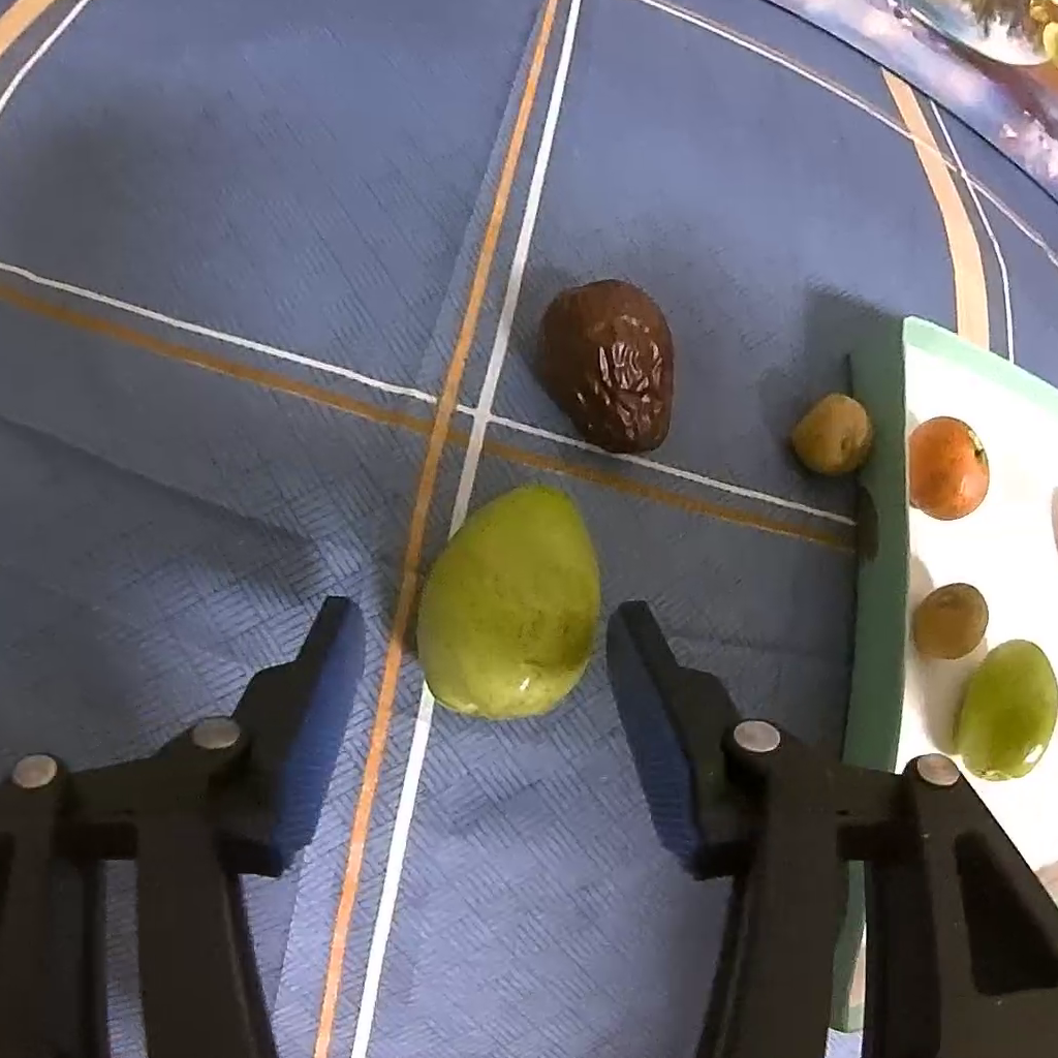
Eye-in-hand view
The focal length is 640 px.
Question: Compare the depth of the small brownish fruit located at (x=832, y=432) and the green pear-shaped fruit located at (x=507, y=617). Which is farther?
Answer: The small brownish fruit is further away.

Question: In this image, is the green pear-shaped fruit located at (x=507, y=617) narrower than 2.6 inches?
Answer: Yep

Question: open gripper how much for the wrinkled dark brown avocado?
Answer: About 1.4 inches across.

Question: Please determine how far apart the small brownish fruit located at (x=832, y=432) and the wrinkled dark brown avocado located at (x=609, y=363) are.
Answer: Roughly 3.0 inches in a straight line.

